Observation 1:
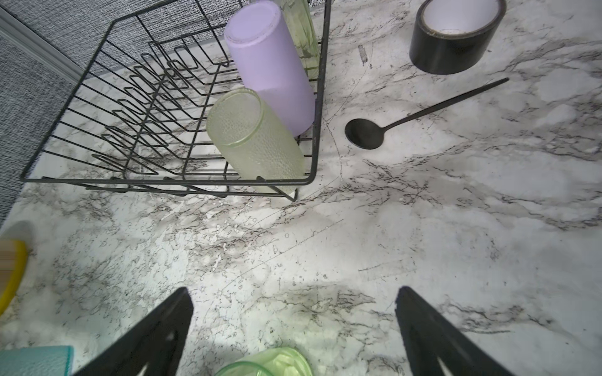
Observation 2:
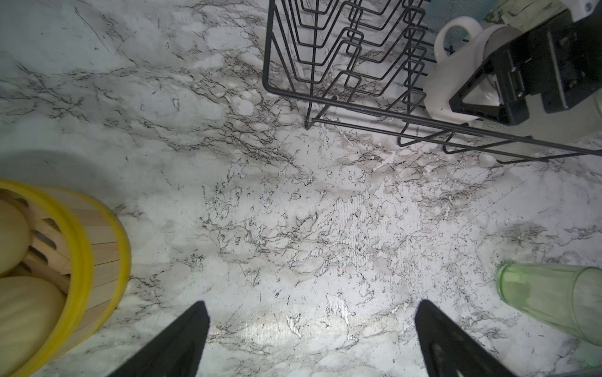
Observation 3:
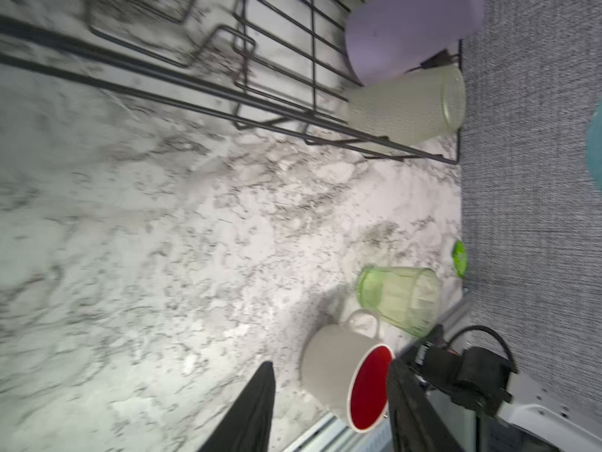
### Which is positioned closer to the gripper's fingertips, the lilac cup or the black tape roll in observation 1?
lilac cup

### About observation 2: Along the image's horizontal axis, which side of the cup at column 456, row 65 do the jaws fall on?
left

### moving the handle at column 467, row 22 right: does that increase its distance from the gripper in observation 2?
Yes

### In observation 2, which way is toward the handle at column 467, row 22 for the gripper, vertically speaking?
up

